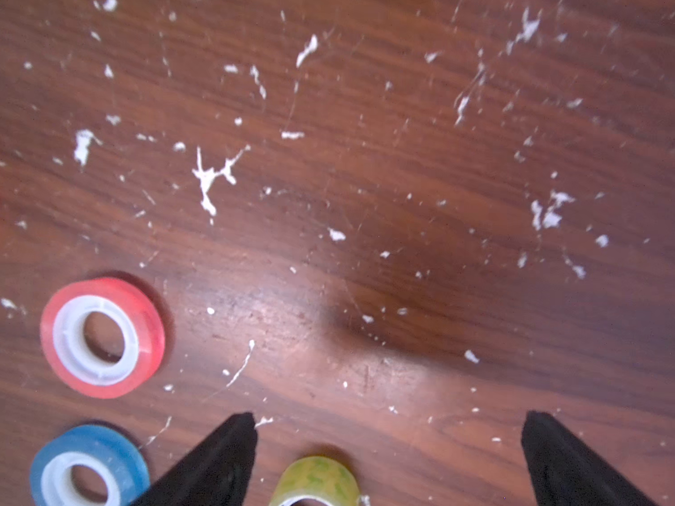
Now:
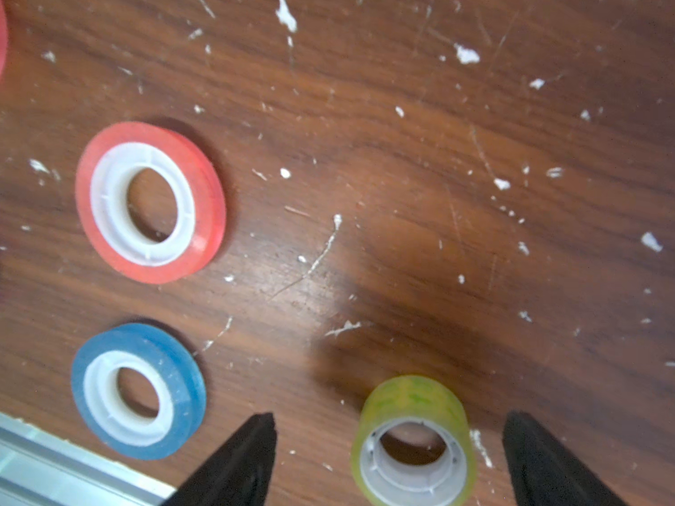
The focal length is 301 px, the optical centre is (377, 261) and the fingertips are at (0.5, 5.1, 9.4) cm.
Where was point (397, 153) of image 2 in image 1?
[293, 298]
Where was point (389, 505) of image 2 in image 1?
out of view
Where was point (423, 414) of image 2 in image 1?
[315, 492]
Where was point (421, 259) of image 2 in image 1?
[315, 371]
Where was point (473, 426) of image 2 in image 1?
[363, 492]
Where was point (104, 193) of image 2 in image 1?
[64, 329]
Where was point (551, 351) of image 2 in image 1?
[415, 434]
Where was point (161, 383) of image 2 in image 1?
[109, 476]
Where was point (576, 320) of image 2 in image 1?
[429, 412]
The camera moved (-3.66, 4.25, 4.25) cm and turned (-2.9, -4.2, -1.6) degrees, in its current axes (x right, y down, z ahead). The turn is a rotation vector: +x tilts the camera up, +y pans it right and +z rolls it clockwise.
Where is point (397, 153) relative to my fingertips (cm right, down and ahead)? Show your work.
Match in image 1: (293, 298)
Lens distortion: small, but non-square pixels can throw off triangulation
Estimated depth ~ 10.4 cm
Right of the camera ~ 0.7 cm
Down from the camera ~ -3.5 cm
From the fingertips = (right, down, depth) - fingertips = (0.7, -3.5, 10.4) - (0.5, 5.1, 9.4) = (0.2, -8.6, 1.0) cm
Between the fingers? no
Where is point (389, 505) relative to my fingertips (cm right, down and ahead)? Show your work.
Match in image 1: out of view, so can't triangulate
Estimated depth ~ 11.0 cm
Right of the camera ~ 0.4 cm
Down from the camera ~ 8.3 cm
From the fingertips = (right, down, depth) - fingertips = (0.4, 8.3, 11.0) - (0.5, 5.1, 9.4) = (-0.1, 3.2, 1.6) cm
Between the fingers? no
